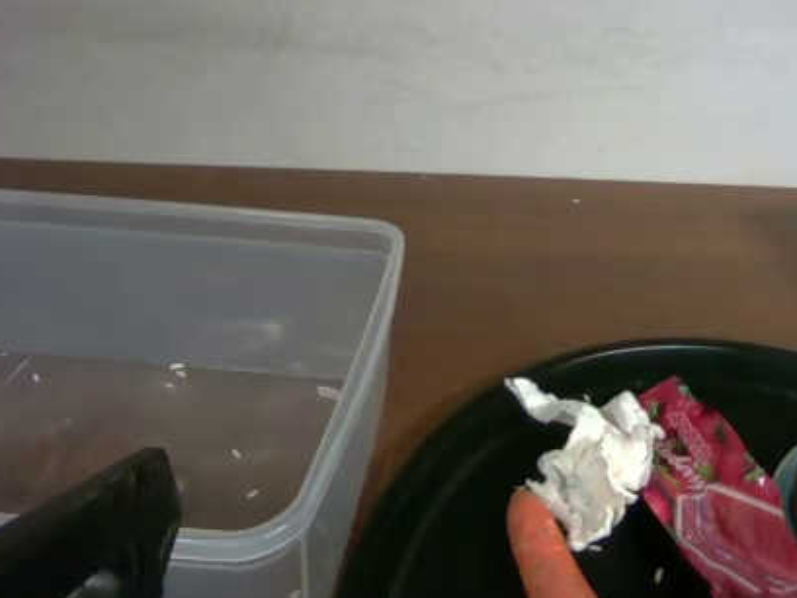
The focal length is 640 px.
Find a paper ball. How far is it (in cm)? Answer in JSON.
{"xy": [590, 466], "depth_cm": 28.5}
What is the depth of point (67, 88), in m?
0.574
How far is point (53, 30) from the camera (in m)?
0.549
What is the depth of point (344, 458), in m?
0.208
